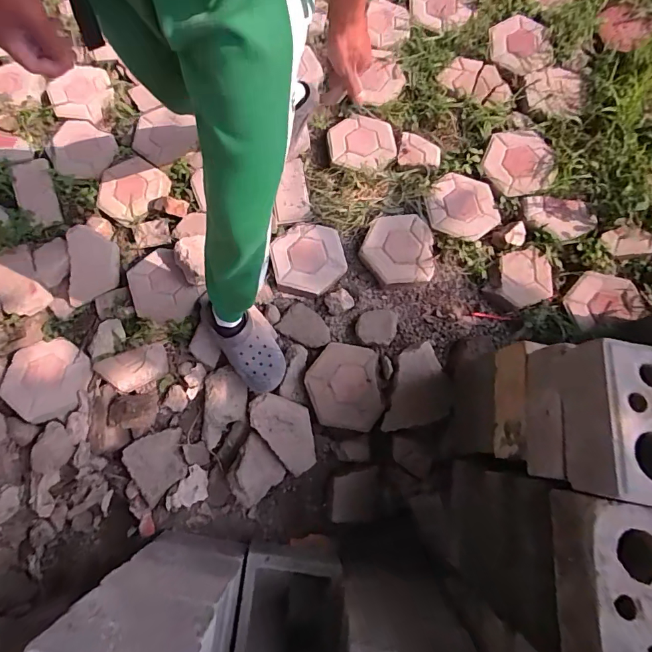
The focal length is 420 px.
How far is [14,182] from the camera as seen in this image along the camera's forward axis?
109.2cm

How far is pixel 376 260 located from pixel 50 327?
0.891m

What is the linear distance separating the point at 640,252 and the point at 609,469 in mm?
809

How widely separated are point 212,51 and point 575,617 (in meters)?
0.800

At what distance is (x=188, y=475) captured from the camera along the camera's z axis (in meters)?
1.035

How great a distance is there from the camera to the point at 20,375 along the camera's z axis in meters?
1.013

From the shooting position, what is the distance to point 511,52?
123.0cm

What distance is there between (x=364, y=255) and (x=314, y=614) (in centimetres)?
81.2

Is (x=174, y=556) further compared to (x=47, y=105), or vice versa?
(x=47, y=105)

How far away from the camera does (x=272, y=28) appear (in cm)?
39.7

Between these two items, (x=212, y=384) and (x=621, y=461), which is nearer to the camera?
(x=621, y=461)

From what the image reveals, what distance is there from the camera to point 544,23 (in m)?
1.238

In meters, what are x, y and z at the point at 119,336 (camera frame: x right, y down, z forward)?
(-0.550, 0.022, 1.064)

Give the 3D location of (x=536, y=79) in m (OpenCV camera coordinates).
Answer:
(0.613, -0.730, 1.195)

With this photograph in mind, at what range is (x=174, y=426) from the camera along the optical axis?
106.8cm

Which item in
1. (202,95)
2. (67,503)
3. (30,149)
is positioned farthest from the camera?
(30,149)

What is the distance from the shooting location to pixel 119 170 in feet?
3.782

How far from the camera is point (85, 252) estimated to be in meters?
1.071

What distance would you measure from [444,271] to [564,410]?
0.560 meters

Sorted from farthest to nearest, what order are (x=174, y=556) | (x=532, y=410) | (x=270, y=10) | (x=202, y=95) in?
(x=174, y=556), (x=532, y=410), (x=202, y=95), (x=270, y=10)

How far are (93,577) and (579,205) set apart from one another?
1525mm

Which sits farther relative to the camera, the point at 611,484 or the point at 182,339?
the point at 182,339

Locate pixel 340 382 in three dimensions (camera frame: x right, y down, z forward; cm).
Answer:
(2.7, 12.6, 104.2)
